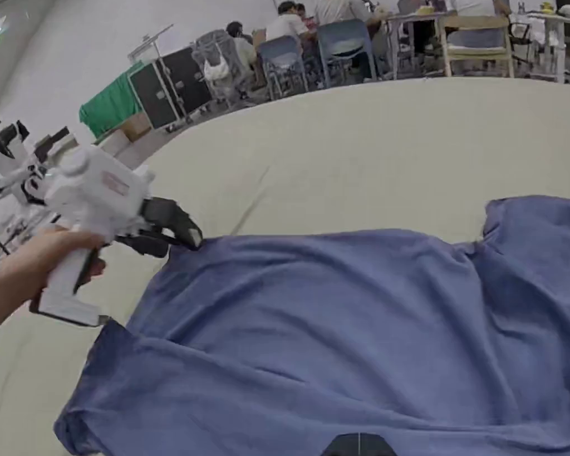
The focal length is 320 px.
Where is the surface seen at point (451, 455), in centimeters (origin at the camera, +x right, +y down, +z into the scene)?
(10.5, 14.6, 14.8)

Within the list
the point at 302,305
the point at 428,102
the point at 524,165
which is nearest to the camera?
the point at 302,305

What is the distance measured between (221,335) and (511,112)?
731 millimetres

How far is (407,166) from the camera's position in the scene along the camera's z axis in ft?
1.569

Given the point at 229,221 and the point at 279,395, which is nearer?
the point at 279,395

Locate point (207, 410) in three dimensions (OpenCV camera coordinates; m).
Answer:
(-0.078, 0.157, 0.250)

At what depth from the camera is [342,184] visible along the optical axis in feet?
1.627

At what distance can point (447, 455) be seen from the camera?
0.149 m

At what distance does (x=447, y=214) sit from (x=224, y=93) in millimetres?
3836

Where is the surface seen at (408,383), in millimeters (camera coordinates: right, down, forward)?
(92, 116, 206)

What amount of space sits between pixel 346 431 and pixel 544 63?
160.43 inches

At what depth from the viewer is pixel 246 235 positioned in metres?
0.451

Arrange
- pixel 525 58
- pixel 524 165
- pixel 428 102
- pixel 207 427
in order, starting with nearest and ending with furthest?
pixel 207 427, pixel 524 165, pixel 428 102, pixel 525 58

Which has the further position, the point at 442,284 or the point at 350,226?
the point at 350,226

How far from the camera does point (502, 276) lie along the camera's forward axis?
233 mm

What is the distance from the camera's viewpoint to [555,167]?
364 mm

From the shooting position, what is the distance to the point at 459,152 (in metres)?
0.473

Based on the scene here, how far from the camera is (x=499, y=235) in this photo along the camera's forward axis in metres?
0.268

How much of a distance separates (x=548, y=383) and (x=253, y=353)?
258mm

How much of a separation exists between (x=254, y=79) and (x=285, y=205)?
3.736 metres

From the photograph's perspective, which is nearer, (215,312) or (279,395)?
(279,395)

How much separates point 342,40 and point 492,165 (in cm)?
274.7

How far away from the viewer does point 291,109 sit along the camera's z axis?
41.64 inches
